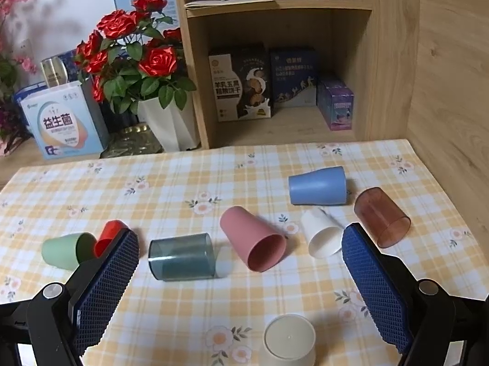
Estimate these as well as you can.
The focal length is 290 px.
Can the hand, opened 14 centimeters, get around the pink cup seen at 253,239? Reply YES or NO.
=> YES.
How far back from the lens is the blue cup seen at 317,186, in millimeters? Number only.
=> 500
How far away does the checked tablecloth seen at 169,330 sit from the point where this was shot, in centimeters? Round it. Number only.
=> 35
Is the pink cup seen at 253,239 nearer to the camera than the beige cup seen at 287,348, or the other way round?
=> beige cup
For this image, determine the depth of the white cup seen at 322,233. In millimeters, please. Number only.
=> 435
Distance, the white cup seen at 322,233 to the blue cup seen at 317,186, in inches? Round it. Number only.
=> 4
